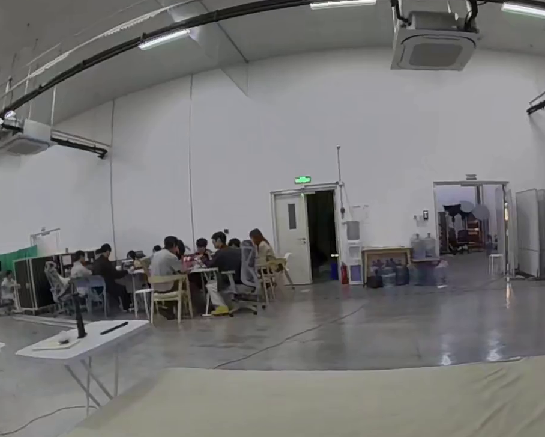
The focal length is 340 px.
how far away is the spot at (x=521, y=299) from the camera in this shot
~387.4 centimeters
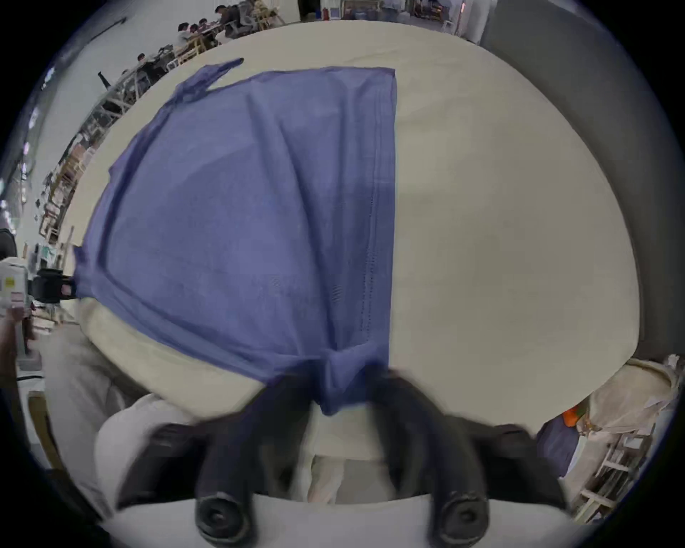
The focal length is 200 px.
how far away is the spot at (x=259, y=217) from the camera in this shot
~18.9 centimeters
